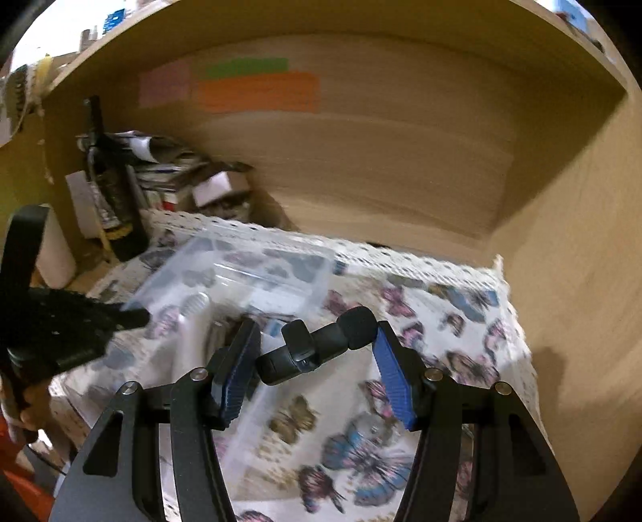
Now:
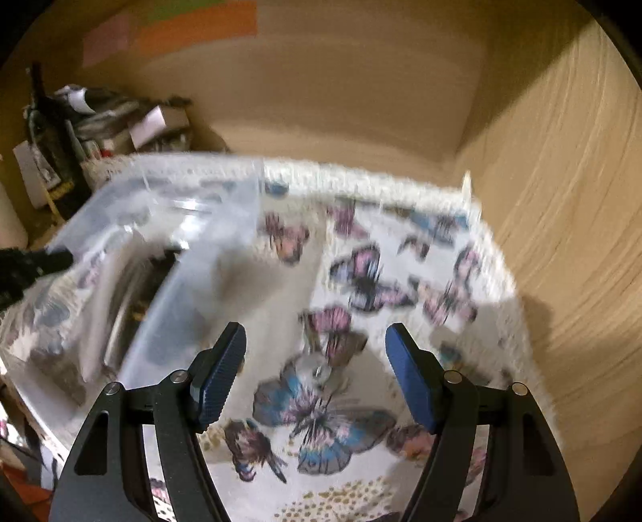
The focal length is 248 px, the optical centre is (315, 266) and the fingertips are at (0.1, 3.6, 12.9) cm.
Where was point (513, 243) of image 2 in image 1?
[533, 323]
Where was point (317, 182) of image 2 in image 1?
[371, 261]
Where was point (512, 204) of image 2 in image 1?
[536, 287]
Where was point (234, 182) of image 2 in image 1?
[297, 256]
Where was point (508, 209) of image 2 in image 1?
[532, 293]
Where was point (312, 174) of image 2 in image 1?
[367, 254]
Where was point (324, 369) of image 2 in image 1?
[380, 426]
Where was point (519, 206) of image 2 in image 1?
[541, 290]
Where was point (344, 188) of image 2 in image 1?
[395, 267]
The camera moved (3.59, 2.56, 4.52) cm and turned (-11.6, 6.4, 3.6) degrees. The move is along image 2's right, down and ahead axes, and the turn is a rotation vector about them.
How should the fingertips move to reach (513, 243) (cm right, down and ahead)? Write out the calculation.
Match in image 1: (533, 323)
Lens distortion: too large to triangulate
Estimated depth ≈ 18.6 cm
Right of the camera ≈ 19.5 cm
Down from the camera ≈ -2.3 cm
From the fingertips = (right, down, depth) − fingertips = (19.5, -2.3, 18.6) − (0.1, 3.6, 12.9) = (19.4, -5.9, 5.7) cm
Is that point where the fingertips would close? no
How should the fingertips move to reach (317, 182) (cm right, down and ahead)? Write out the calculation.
Match in image 1: (371, 261)
Lens distortion: too large to triangulate
Estimated depth ≈ 30.1 cm
Right of the camera ≈ 0.3 cm
Down from the camera ≈ -10.6 cm
From the fingertips = (right, down, depth) − fingertips = (0.3, -10.6, 30.1) − (0.1, 3.6, 12.9) = (0.2, -14.2, 17.2) cm
Is that point where the fingertips would close? no
